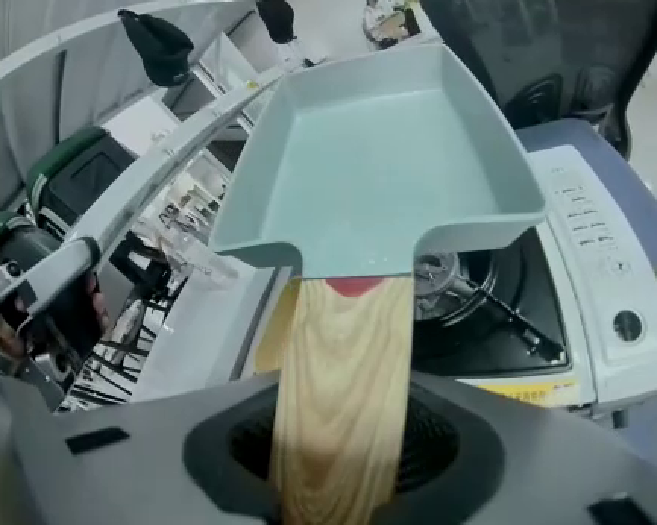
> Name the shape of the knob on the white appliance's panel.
Round
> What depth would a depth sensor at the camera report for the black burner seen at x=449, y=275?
0.186 m.
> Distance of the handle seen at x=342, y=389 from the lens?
0.072 m.
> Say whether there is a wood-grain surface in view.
Yes, there is a light wood-grain piece in view.
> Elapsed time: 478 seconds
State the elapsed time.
478 seconds
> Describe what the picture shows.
A pale green, open scoop-like tray with a wood-grain strip below it is held above a work area, with a white appliance with a black top on the right and a cluttered room behind.
